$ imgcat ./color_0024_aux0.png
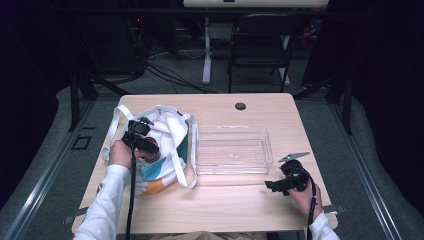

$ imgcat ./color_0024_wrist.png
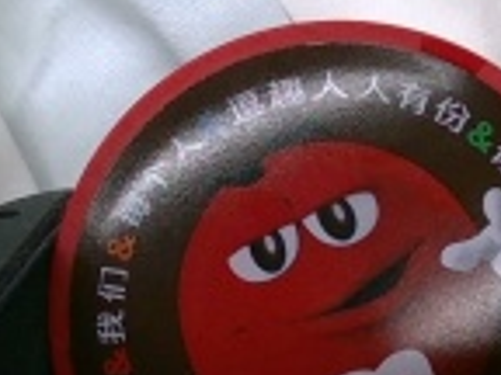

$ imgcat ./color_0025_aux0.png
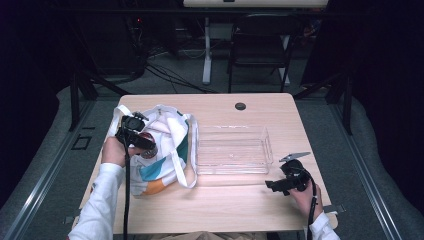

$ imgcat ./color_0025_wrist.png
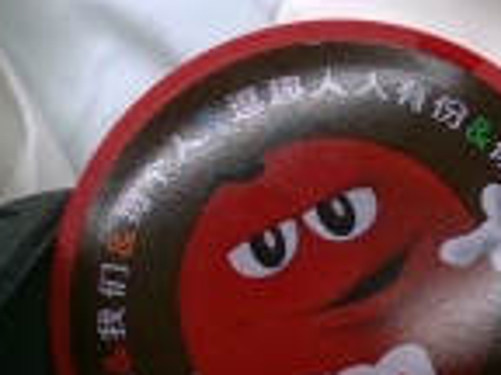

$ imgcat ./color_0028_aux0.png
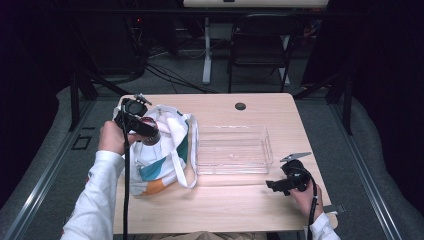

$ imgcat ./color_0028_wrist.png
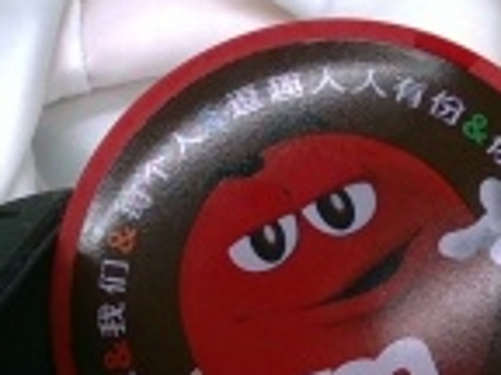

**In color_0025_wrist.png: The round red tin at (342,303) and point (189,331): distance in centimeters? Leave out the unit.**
1.5

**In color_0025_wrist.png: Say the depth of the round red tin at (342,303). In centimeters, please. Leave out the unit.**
7.2

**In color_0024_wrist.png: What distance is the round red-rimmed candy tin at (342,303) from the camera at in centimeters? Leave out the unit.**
7.2

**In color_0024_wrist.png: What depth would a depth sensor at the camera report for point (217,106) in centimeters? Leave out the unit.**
7.4

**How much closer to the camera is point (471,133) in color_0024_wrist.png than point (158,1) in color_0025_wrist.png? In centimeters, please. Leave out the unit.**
13.9

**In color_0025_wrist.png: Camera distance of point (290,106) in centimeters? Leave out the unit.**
7.4

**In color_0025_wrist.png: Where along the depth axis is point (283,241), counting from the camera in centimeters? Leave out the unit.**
7.3

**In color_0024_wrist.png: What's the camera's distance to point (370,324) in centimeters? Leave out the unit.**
7.2

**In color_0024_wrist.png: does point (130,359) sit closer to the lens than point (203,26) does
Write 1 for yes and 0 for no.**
1

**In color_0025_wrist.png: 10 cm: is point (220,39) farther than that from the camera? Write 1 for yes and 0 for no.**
1

